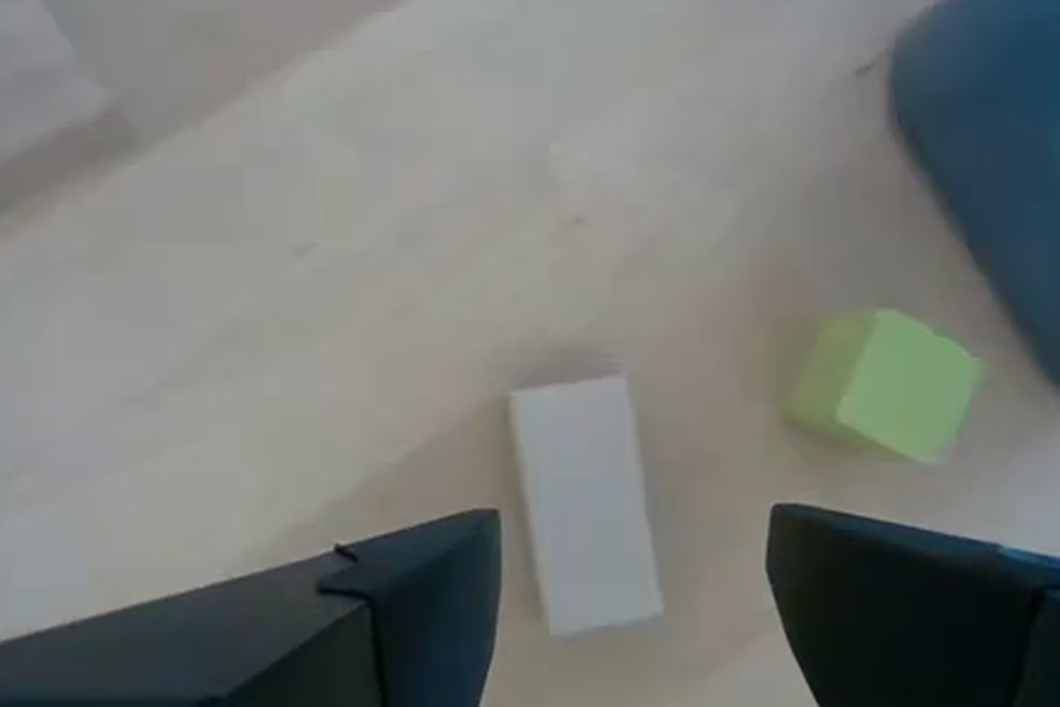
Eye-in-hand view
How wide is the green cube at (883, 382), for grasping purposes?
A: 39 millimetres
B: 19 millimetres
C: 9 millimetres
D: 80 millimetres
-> A: 39 millimetres
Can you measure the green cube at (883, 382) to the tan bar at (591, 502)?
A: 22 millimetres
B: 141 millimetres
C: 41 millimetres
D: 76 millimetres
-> D: 76 millimetres
